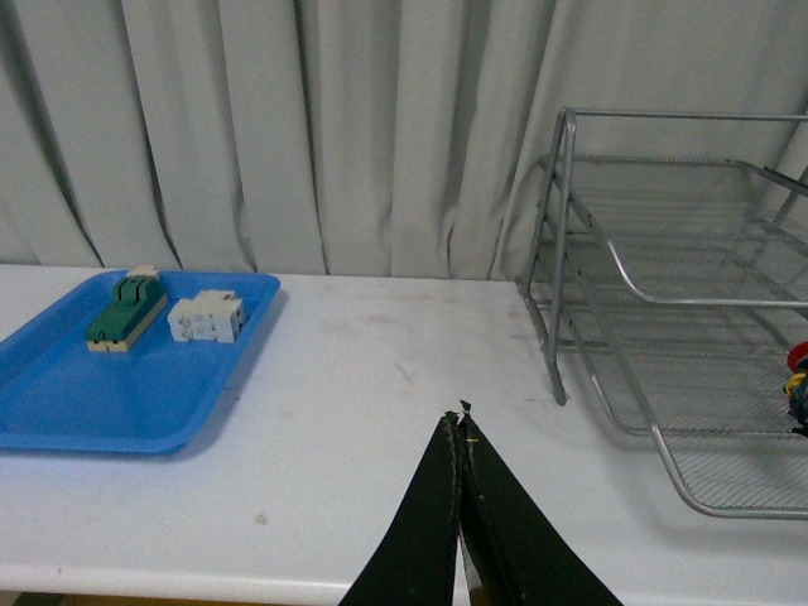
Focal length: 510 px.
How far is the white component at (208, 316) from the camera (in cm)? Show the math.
Physical size ≈ 8.4 cm
Edges: (168, 316), (245, 316)
Apparent size = 245 - 168 = 77 px
Distance = focal length · physical size / apparent size = 510 · 8.4 / 77 = 55.6 cm
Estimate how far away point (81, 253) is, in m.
0.732
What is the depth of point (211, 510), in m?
0.393
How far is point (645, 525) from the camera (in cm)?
38.7
